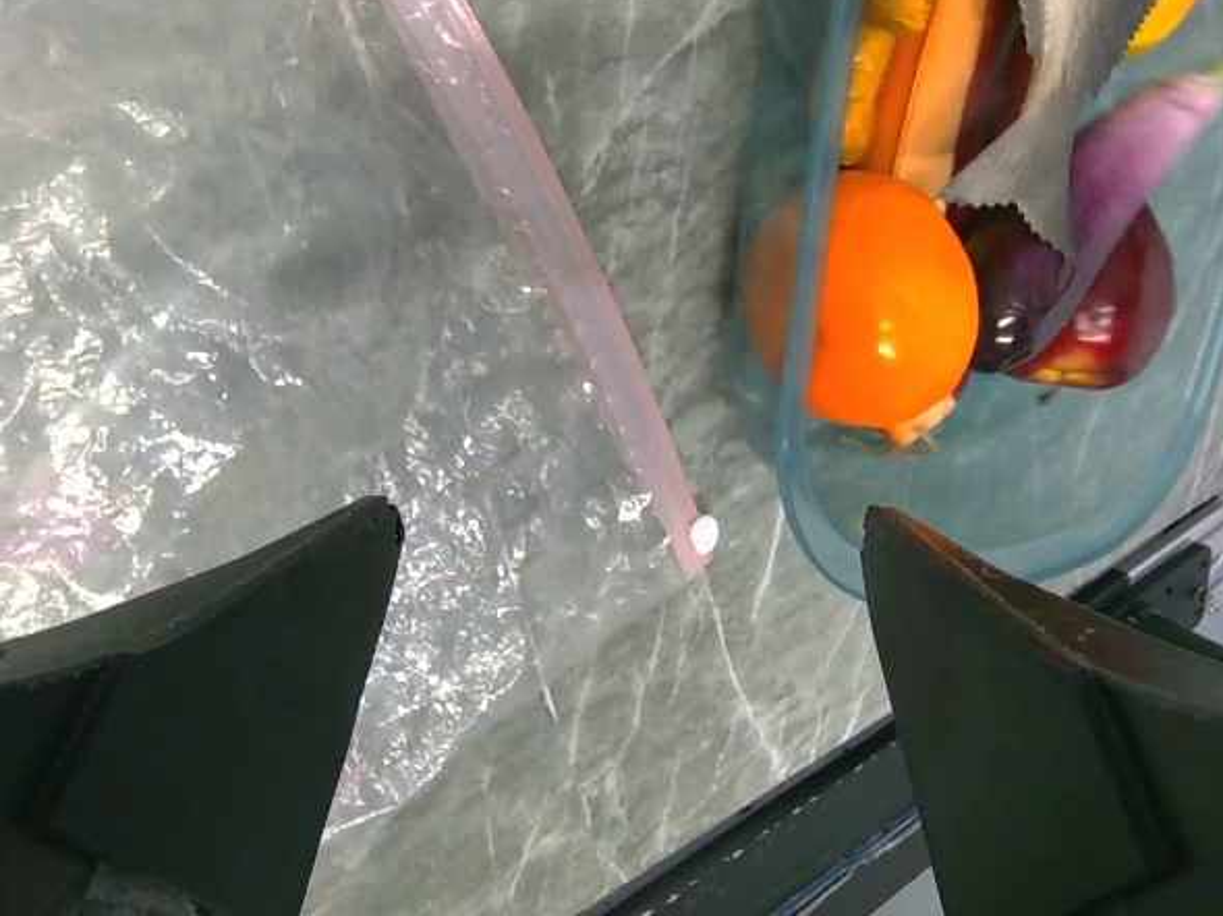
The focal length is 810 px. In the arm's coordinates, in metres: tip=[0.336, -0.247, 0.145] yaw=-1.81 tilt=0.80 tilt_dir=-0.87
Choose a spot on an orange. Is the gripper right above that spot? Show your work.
Orange: at (896, 326)
Where the gripper would land: (428, 384)
Gap right in the picture ≈ 0.123 m
Gap up in the picture ≈ 0.021 m
Picture right, in the arm's axes = (cos(yaw), sin(yaw)) = (cos(-1.81), sin(-1.81)) = (-0.237, -0.972)
Picture up, in the arm's axes = (-sin(yaw), cos(yaw)) = (0.972, -0.237)
Move = gap right × picture right + gap up × picture up = 0.123 × (-0.237, -0.972) + 0.021 × (0.972, -0.237) = (-0.009, -0.125) m
Goal = tip + move = (0.336, -0.247) + (-0.009, -0.125) = (0.327, -0.372) m
Length of the move = √((-0.009)² + (-0.125)²) = 0.125 m
Lined up (within 0.02 m)? 0.125 ≥ 0.02, so no
